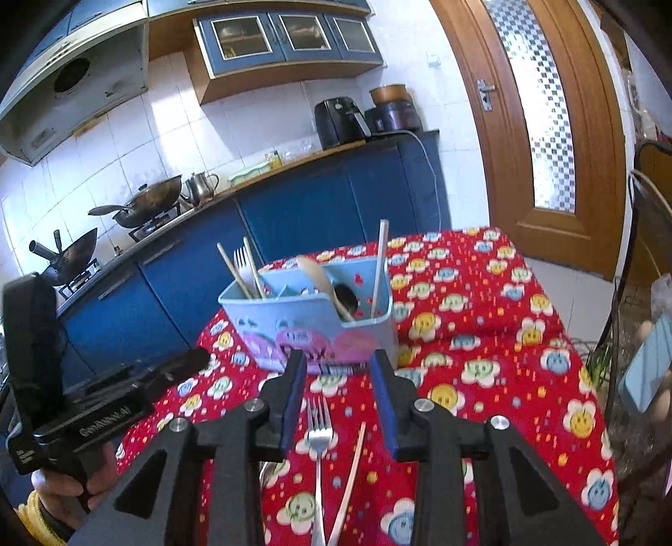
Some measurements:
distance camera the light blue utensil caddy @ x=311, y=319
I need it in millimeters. 245 mm
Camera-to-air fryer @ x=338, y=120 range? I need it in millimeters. 1094 mm
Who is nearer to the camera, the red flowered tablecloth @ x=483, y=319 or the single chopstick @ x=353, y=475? the single chopstick
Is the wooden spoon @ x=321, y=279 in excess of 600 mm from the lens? no
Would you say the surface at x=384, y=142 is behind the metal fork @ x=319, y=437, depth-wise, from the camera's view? yes
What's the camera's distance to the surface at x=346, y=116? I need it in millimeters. 1090 mm
